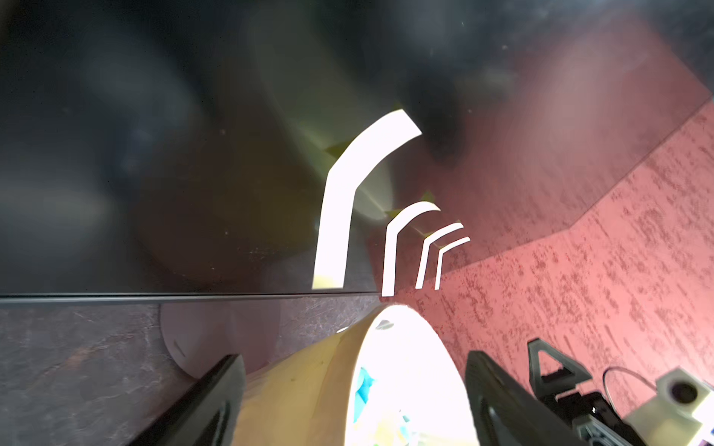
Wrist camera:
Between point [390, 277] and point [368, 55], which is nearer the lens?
Point [368, 55].

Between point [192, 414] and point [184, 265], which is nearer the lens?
Point [192, 414].

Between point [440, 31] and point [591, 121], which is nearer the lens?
Point [440, 31].

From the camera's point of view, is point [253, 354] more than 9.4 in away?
Yes.

